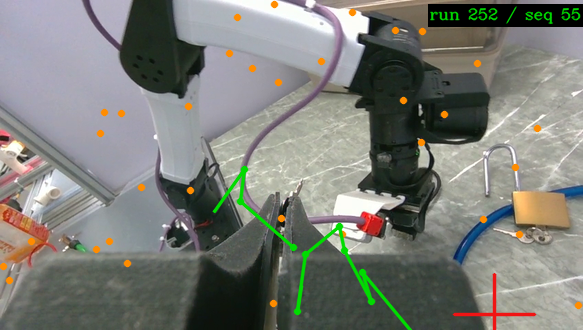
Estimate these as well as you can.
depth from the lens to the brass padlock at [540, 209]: 38.4 cm.
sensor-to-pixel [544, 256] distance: 36.5 cm.
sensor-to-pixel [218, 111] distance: 82.5 cm.
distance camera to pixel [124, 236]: 67.4 cm.
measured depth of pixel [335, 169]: 58.9 cm.
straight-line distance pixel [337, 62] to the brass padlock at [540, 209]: 33.7 cm.
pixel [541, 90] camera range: 54.2 cm.
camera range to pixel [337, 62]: 27.7 cm.
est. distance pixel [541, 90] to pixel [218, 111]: 72.2 cm.
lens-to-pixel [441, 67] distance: 55.2 cm.
